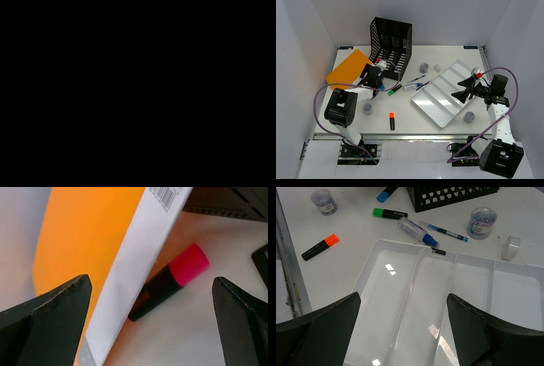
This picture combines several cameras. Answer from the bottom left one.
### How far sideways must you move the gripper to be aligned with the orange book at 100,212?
1.7 inches to the left

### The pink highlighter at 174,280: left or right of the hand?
right

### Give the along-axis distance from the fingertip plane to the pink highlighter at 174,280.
about 1.8 inches

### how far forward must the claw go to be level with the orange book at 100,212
about 2.8 inches

